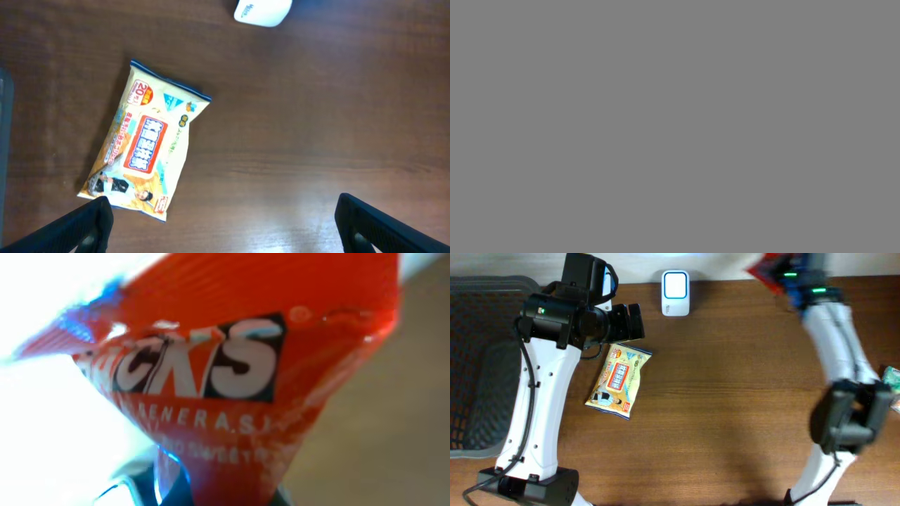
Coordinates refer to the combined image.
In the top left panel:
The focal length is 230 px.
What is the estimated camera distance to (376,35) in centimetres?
50.1

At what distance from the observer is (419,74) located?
0.531m

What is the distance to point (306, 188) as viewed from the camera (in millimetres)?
450

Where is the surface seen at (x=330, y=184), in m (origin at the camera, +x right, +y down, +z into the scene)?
(0.214, 0.117, 0.463)

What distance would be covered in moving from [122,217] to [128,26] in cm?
31.5

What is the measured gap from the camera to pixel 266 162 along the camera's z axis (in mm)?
430

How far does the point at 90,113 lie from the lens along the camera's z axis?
0.359m

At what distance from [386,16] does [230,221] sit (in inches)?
22.08

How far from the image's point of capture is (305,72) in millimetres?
455

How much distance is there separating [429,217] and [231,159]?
0.502 metres

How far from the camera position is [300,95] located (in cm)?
45.1

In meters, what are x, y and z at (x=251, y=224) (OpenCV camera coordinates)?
(0.048, 0.180, 0.421)

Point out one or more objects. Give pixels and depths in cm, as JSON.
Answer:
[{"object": "yellow packet", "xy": [144, 147], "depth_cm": 34.8}, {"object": "scanner", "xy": [261, 10], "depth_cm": 39.0}]

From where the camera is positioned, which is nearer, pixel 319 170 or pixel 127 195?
pixel 127 195

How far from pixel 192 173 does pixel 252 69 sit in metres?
0.218

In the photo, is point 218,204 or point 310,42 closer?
point 218,204

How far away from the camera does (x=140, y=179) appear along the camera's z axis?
13.71 inches

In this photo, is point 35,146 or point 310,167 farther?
point 310,167
